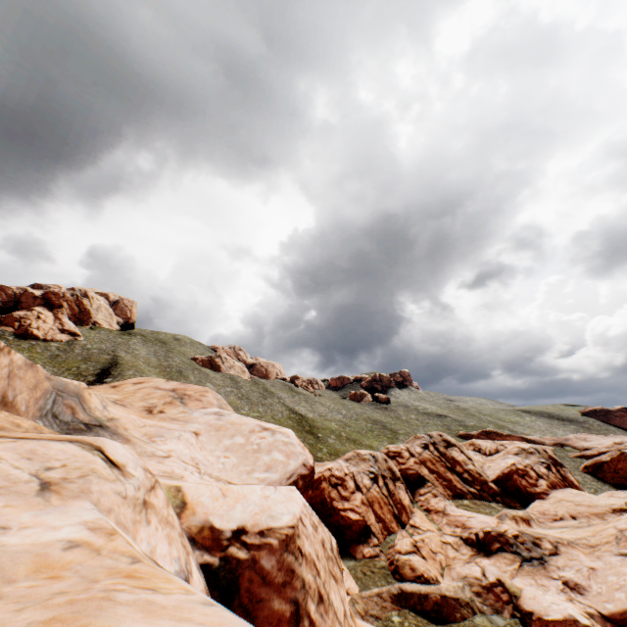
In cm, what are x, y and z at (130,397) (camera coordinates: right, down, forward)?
(-1277, 585, 2191)

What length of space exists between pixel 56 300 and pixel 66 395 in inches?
3353

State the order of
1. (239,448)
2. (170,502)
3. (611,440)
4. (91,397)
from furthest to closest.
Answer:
1. (611,440)
2. (239,448)
3. (91,397)
4. (170,502)

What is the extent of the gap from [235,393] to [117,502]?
7307 cm

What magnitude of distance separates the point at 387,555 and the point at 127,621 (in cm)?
3602

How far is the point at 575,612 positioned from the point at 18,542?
34.3m

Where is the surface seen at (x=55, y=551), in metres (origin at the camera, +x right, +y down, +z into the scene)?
(-3.37, 3.10, 4.09)

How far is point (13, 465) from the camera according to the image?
5.95m

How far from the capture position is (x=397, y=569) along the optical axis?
28312mm

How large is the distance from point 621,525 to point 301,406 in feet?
192

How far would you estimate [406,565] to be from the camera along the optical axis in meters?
28.4

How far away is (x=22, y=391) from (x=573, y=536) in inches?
1813

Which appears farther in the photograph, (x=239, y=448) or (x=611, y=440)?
(x=611, y=440)

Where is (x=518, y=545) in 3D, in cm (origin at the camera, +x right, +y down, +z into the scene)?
(2021, 2282, 3088)

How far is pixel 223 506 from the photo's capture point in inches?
404

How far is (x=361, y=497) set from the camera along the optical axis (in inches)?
1355

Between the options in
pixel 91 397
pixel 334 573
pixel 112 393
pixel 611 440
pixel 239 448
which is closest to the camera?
pixel 334 573

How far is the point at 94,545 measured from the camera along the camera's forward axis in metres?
4.37

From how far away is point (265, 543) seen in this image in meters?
9.62

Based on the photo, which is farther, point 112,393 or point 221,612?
point 112,393

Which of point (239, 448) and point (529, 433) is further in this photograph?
point (529, 433)

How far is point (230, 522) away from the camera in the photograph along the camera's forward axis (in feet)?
32.3

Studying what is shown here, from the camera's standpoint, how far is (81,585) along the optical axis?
3.34m
